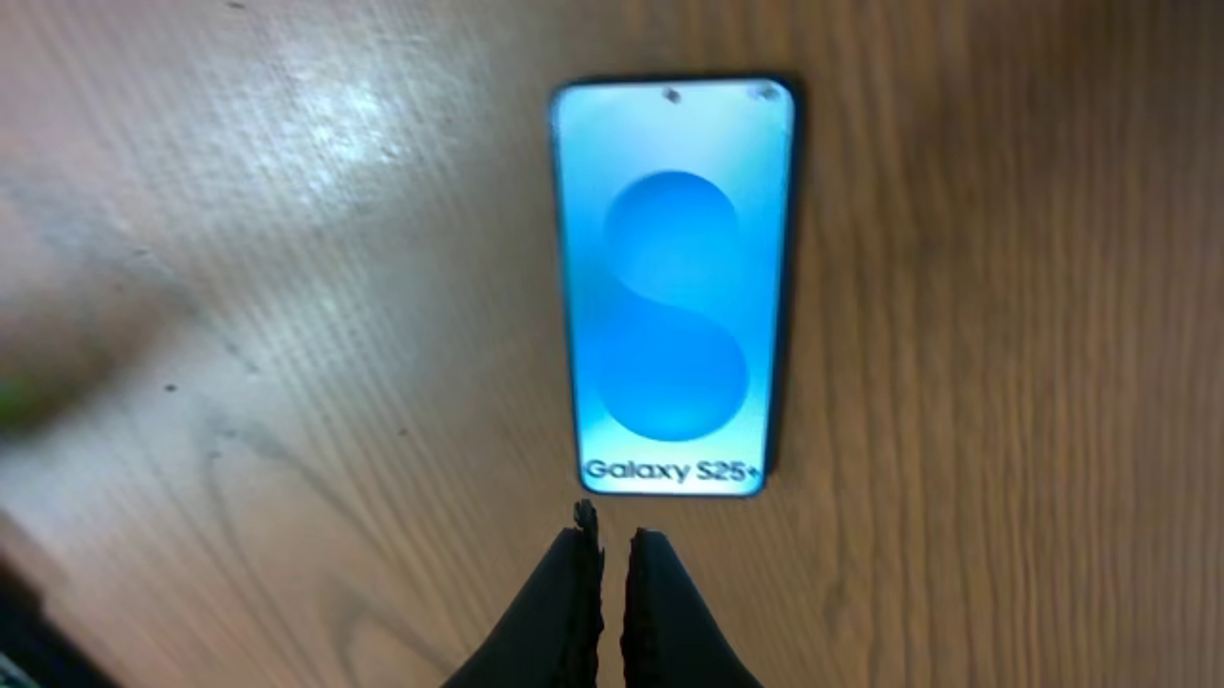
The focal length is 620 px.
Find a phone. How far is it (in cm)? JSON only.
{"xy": [674, 146], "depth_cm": 19.3}
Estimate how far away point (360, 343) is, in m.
0.240
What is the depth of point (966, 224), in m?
0.206
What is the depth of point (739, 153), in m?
0.193
